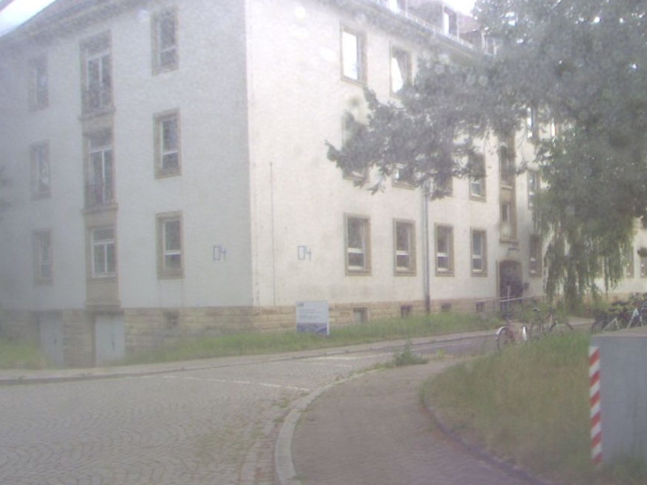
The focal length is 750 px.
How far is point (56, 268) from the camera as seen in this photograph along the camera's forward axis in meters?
32.7

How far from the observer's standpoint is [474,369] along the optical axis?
10980 mm

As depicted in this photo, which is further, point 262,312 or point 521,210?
point 521,210

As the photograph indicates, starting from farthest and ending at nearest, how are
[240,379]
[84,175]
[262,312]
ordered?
[84,175] > [262,312] > [240,379]

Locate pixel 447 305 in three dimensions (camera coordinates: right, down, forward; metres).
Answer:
(5.56, 2.70, 33.00)

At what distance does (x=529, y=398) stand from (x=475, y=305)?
90.3 feet

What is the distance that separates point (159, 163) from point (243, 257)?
217 inches

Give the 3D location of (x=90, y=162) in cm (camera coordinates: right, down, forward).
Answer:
(-895, -296, 3138)

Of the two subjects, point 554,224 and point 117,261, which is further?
point 554,224

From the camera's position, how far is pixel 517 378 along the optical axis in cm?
925

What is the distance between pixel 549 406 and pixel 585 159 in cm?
2201

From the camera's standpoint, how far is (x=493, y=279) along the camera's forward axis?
35943 mm

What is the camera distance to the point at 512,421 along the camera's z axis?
6753 millimetres

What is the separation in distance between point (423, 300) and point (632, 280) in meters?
25.8

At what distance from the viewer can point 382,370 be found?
13796mm

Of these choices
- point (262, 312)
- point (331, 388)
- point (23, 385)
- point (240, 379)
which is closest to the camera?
point (331, 388)

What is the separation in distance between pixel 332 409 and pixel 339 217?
1870cm

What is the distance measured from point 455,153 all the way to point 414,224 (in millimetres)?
20469

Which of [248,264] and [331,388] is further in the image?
[248,264]

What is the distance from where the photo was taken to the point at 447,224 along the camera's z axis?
108 feet

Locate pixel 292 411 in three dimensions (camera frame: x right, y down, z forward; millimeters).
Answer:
(-409, 2192, 10126)

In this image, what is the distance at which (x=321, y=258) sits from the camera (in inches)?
1064

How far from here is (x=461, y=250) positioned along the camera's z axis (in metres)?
33.9
